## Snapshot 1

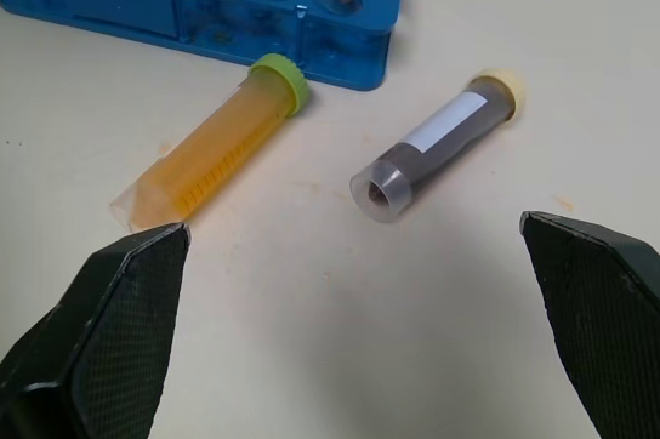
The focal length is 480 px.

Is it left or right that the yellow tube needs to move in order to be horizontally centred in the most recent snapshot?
right
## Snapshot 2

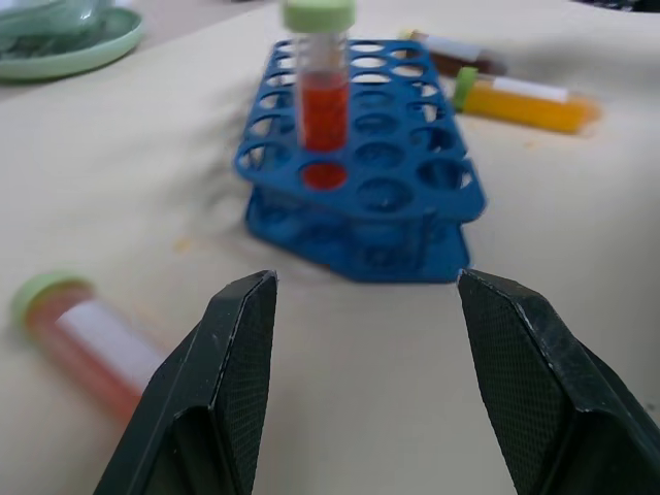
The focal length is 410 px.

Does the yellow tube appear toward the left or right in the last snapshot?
right
